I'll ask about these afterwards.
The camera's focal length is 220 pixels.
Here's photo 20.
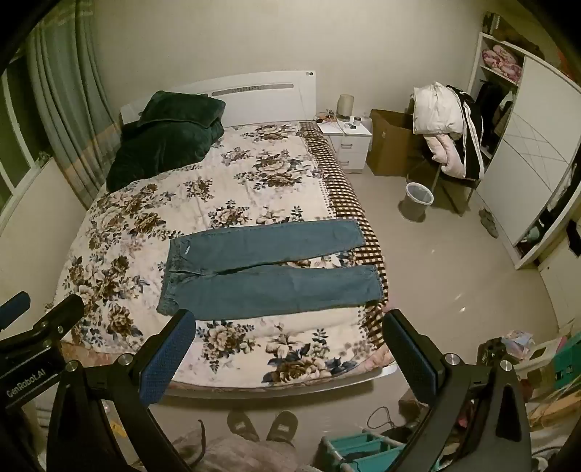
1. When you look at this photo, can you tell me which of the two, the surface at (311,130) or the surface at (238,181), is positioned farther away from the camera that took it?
Farther: the surface at (311,130)
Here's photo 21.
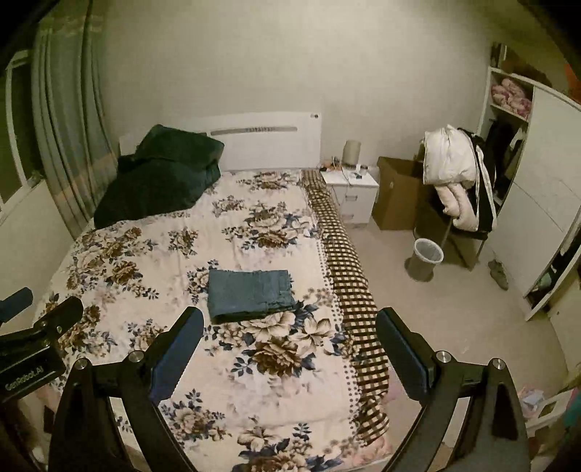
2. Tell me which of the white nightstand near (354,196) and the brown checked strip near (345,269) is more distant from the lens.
The white nightstand sits farther back.
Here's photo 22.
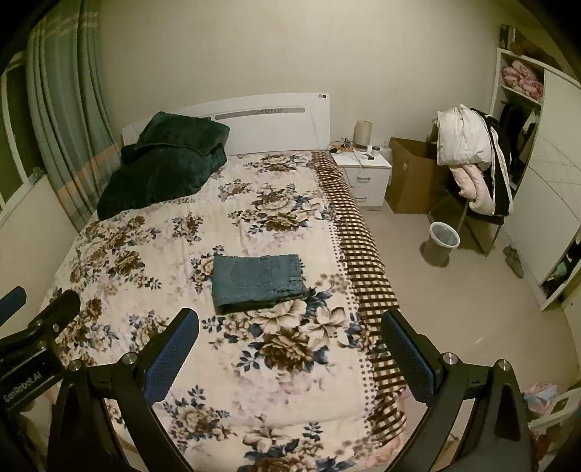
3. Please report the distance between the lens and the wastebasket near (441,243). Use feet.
It's about 4.4 feet away.
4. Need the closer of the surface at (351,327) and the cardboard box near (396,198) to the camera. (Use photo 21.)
That would be the surface at (351,327).
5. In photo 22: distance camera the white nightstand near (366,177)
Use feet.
It's 5.5 feet away.
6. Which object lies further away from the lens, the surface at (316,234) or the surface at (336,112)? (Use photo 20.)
The surface at (336,112) sits farther back.
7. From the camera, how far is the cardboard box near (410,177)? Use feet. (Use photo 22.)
Roughly 5.3 feet from the viewpoint.
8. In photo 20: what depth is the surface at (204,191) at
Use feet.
Around 4.0 feet.
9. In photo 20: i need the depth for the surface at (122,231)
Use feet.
I'd estimate 3.4 feet.
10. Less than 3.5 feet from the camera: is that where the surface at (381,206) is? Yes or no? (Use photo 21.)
no
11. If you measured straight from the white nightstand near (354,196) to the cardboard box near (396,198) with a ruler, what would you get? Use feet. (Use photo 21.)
Estimated: 1.3 feet.
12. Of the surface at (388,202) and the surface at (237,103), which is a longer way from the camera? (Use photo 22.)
The surface at (388,202), by depth.
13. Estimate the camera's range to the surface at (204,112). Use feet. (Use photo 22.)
It's 4.9 feet away.
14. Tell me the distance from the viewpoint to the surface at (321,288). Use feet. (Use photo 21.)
It's roughly 2.9 feet from the lens.
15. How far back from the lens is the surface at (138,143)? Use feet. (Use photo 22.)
It's roughly 4.4 feet from the lens.
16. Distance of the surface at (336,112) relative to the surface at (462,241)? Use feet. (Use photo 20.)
I get 5.8 feet.
